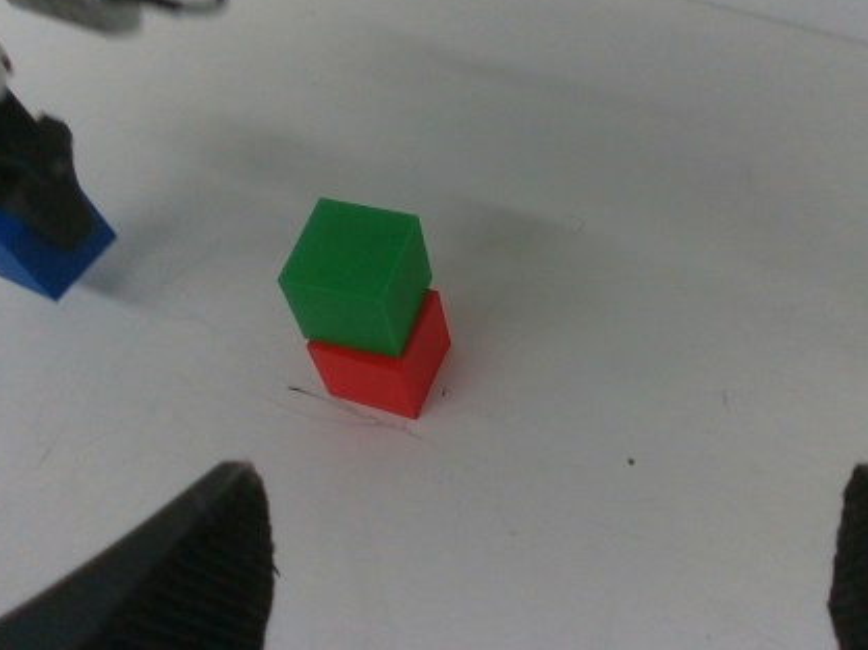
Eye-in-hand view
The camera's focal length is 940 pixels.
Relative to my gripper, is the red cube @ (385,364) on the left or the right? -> For the red cube @ (385,364), it's left.
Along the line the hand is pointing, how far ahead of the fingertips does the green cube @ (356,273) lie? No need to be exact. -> That'd be 29 centimeters.
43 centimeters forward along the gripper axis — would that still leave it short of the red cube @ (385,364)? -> no
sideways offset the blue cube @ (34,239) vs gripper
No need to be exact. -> 25 centimeters to the left to line up with the blue cube @ (34,239).
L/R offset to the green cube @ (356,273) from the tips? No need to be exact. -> 7 centimeters to the left.
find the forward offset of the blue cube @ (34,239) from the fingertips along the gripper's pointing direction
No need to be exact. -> Around 35 centimeters forward.
